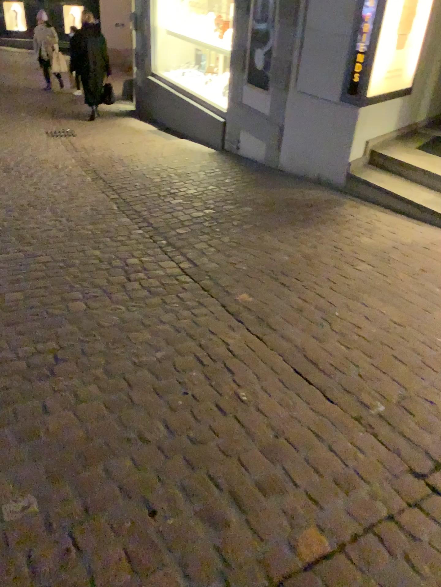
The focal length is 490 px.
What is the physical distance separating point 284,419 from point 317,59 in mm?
3406

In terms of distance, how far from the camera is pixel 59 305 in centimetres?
250

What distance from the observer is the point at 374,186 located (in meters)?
3.94

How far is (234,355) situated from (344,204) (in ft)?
7.31

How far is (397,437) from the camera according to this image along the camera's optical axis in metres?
1.80

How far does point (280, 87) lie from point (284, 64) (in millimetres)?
203

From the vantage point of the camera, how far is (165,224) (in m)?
3.66

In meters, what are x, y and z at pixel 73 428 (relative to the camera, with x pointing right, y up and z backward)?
(-0.52, -0.50, -1.72)

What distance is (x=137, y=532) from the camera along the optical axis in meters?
1.38

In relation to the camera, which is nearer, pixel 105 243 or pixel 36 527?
pixel 36 527

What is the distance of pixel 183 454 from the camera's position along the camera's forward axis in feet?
5.41

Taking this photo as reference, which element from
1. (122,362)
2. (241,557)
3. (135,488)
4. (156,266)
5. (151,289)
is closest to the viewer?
(241,557)

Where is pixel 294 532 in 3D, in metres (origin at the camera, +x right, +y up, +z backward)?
(0.22, -0.71, -1.41)

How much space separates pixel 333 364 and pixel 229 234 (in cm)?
157

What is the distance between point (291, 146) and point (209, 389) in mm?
3247

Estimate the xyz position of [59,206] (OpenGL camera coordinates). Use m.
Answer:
(-1.28, 0.65, -3.91)

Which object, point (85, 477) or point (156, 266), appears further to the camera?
point (156, 266)

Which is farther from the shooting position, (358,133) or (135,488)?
(358,133)

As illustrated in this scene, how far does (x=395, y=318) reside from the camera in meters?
2.49

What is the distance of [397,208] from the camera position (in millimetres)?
3795

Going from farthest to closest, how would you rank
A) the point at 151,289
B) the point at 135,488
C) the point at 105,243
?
the point at 105,243, the point at 151,289, the point at 135,488

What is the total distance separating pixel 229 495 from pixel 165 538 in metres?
0.24

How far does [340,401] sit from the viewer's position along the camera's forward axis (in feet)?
6.41
